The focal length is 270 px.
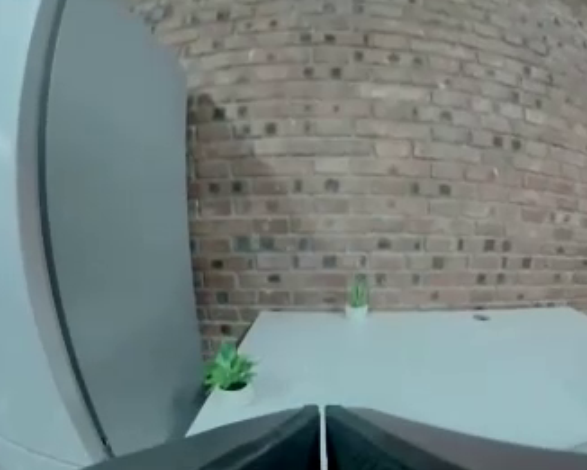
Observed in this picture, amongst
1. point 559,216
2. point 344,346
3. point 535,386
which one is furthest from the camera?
point 559,216

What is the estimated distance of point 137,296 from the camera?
1.726 ft

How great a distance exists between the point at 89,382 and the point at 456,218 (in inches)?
39.58

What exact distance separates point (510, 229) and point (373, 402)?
778 mm

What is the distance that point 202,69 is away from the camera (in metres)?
0.812

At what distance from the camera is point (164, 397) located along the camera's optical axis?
22.28 inches

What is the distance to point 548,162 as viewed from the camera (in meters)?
0.736

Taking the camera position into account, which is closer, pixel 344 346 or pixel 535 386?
pixel 535 386

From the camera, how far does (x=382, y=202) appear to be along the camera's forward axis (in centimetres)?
80.5

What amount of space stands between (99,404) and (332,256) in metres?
0.690

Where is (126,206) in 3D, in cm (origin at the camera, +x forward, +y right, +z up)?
(50.9, -33.2, 6.4)

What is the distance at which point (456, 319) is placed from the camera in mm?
735

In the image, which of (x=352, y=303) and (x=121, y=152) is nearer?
(x=121, y=152)

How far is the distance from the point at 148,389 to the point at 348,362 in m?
0.451

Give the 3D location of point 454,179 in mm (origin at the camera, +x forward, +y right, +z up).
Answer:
(778, 502, 189)

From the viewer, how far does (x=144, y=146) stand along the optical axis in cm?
56.8

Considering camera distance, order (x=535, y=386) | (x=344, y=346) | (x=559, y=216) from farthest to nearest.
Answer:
(x=559, y=216) > (x=344, y=346) > (x=535, y=386)

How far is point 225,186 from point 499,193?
2.913 feet

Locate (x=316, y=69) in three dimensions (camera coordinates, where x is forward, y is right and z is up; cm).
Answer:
(78.4, 6.1, 50.9)

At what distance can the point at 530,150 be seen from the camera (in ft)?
2.428

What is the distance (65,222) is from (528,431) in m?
0.784

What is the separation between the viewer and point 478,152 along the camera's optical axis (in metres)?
0.762

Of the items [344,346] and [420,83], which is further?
[420,83]
